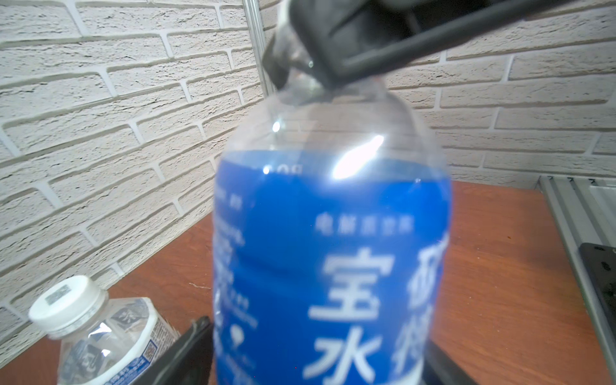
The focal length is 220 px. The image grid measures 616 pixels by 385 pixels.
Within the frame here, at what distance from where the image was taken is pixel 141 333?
0.15 m

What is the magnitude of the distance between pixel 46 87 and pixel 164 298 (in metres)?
0.39

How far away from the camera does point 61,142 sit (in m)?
0.39

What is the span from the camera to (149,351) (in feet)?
0.51

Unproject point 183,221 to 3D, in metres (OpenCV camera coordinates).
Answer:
(-0.327, 0.057, 0.589)

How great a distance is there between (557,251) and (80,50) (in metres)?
0.87

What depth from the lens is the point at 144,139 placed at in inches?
19.22

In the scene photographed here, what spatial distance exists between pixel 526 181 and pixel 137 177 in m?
0.89

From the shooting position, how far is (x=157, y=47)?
0.48 meters

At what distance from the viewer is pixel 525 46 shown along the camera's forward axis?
1.311 feet

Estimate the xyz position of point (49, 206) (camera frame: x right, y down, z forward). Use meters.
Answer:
(-0.457, 0.012, 0.387)

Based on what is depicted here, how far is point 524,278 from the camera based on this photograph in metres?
0.31

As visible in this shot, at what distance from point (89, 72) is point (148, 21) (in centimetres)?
16.0

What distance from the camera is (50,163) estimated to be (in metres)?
0.38

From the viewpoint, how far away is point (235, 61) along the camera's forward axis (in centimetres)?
64.2

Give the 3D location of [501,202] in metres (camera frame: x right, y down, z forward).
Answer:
(0.405, 0.008, 0.441)

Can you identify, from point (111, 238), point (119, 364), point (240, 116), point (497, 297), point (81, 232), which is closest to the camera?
point (119, 364)

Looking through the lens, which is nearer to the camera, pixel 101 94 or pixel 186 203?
pixel 101 94

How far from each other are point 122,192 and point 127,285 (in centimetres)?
18.5

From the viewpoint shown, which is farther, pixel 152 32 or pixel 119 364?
pixel 152 32

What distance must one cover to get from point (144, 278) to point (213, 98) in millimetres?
451

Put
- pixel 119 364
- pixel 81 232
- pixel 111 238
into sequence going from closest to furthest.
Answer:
1. pixel 119 364
2. pixel 81 232
3. pixel 111 238

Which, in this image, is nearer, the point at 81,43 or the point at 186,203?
the point at 81,43
